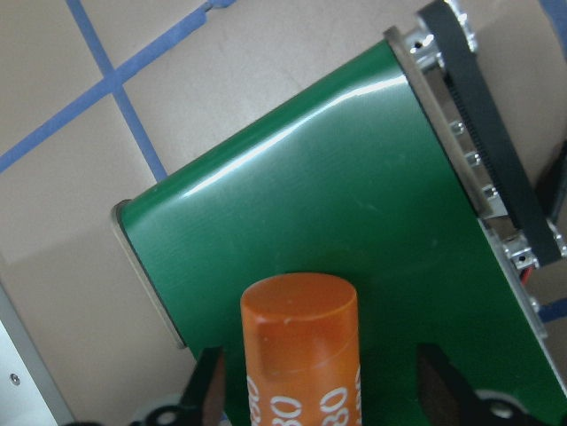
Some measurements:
In camera coordinates, the spot at (330, 182) has a depth of 17.2 centimeters.
Measured from the camera, the spot at (553, 276) is 22.1 centimeters away.
From where the picture was taken, the spot at (355, 256) is about 17.6 centimeters away.
From the viewpoint of this photo, the spot at (86, 195) is 30.0 centimeters away.
The spot at (233, 290) sits 19.5 centimeters from the camera.
The straight-line distance between the spot at (71, 348) and the spot at (330, 182) is 28.1 centimeters.
The distance from the camera to the spot at (71, 348) is 33.5 centimeters.
As far as I can tell, the spot at (44, 387) is 34.5 centimeters from the camera.
